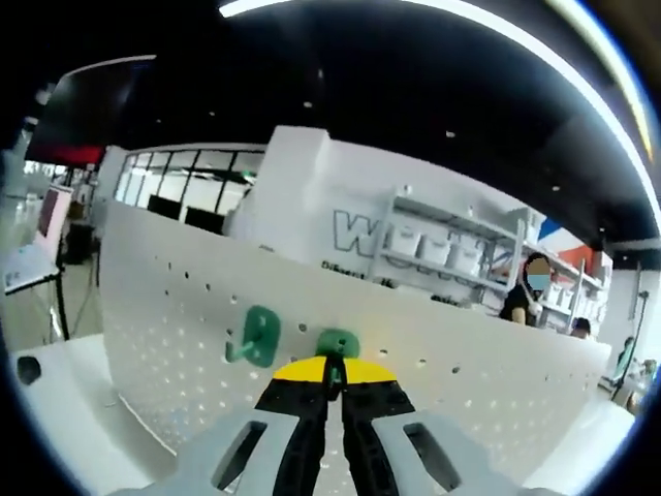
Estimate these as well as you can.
Q1. I'd like the distance from the camera to the green hook at (337, 343). Use centimeters. Round it.
A1. ~12cm

Q2. How far does the surface at (335, 157) sit from the green hook at (337, 343)? Use centimeters. Round it.
A2. ~285cm

Q3. Depth order question: does the pegboard at (155, 311) come after the surface at (353, 165) going away from the camera? Yes or no?
A3. no

Q4. What's the distance from my viewpoint to the surface at (401, 229)? Use centimeters. Round it.
A4. ~190cm

